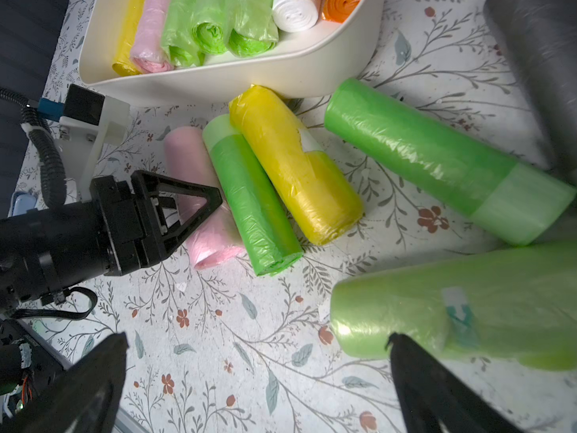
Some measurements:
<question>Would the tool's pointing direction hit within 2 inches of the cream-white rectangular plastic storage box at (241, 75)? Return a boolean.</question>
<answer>False</answer>
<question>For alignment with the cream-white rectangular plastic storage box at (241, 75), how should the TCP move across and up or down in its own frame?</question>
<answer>Left: 1.8 centimetres, up: 7.3 centimetres</answer>
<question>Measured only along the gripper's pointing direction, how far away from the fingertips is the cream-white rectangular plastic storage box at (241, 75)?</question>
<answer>18.5 centimetres</answer>
